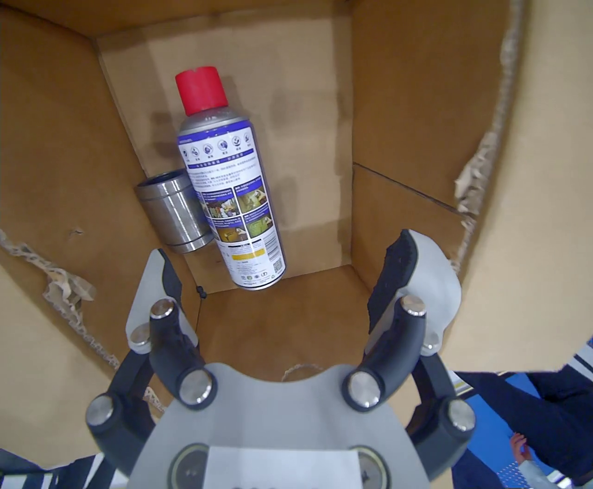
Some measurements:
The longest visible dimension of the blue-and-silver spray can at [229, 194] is 19 centimeters.
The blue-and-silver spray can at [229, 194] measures 6 centimeters across.
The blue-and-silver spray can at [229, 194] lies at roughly 18 centimeters from the camera.
